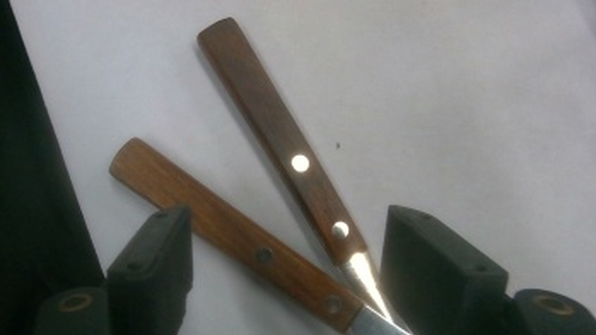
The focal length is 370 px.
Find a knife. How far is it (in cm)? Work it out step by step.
Pixel: (142, 168)
Edge pixels: (291, 296), (313, 266)
Apparent size = √((313 − 291)² + (296 − 266)²) = 37 px
Real size ≈ 1.3 cm
Distance = focal length × real size ÷ apparent size = 370 × 1.3 ÷ 37 = 13.0 cm
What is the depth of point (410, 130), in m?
0.144
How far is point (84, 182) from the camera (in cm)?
13.5
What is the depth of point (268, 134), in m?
0.132
